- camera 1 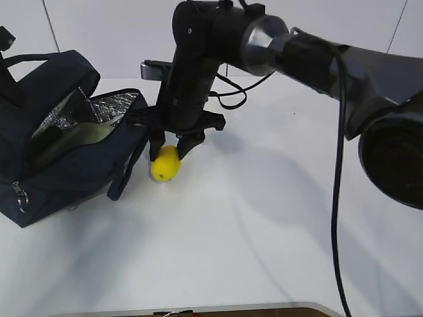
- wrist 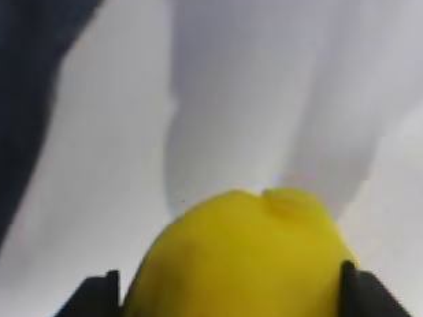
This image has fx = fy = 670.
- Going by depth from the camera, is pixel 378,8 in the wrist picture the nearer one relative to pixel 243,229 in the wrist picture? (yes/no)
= No.
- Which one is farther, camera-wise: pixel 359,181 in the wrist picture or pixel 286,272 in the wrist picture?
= pixel 359,181 in the wrist picture
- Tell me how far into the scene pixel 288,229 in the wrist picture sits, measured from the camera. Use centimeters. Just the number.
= 12.3
